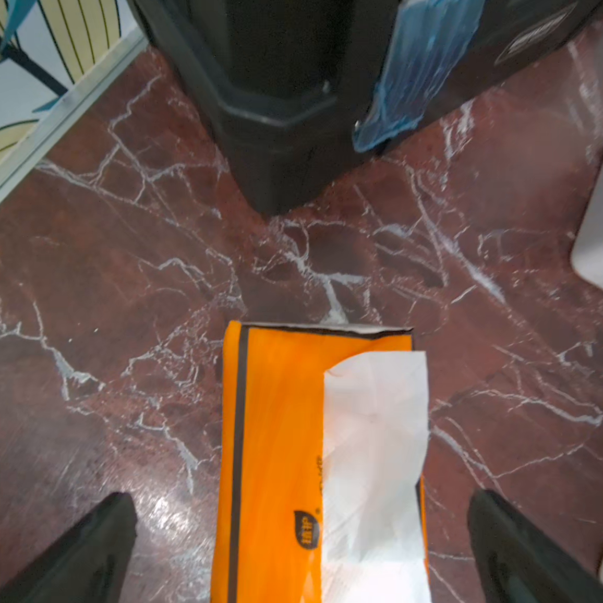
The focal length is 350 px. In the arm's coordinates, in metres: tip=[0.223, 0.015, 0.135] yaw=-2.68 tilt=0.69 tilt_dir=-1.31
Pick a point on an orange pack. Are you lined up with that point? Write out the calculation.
Orange pack: at (278, 359)
Where the gripper would land if lowered straight down: (282, 466)
Offset right in the image ≈ -0.001 m
Offset up in the image ≈ 0.040 m
Image right, in the arm's axes = (cos(yaw), sin(yaw)) = (cos(-2.68), sin(-2.68)) = (-0.895, -0.445)
Image up, in the arm's axes = (-sin(yaw), cos(yaw)) = (0.445, -0.895)
Move = offset right × image right + offset up × image up = -0.001 × (-0.895, -0.445) + 0.040 × (0.445, -0.895) = (0.019, -0.035) m
Target = tip + move = (0.223, 0.015) + (0.019, -0.035) = (0.242, -0.020) m
Distance to move = √(0.019² + (-0.035)²) = 0.040 m
Lined up (within 0.02 m)? 0.040 ≥ 0.02, so no
